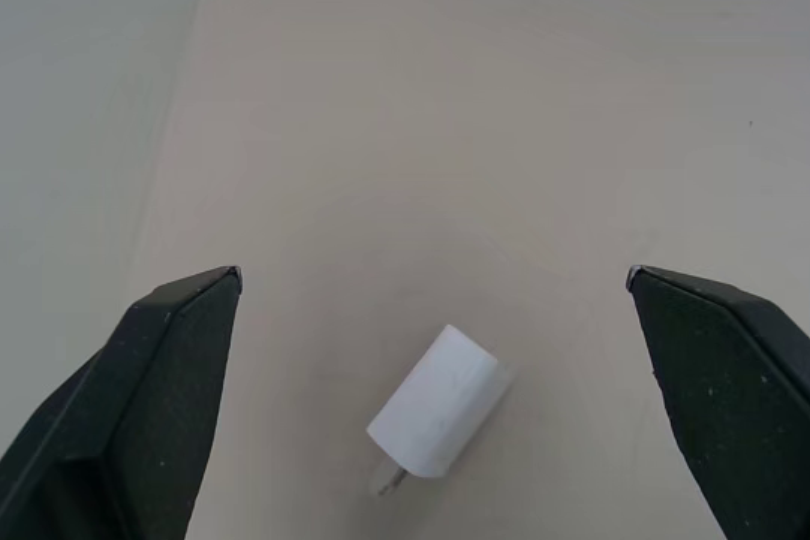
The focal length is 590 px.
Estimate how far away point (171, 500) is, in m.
0.071
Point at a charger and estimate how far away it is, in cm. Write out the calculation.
Position in the image: (436, 400)
Edges: (393, 394), (465, 448)
Span in pixels = √((465 − 393)² + (448 − 394)²) = 90 px
Actual span ≈ 2.9 cm
Depth = focal length × actual span / span in pixels = 590 × 2.9 / 90 = 19.0 cm
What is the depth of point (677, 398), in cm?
8.8
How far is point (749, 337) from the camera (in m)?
0.070
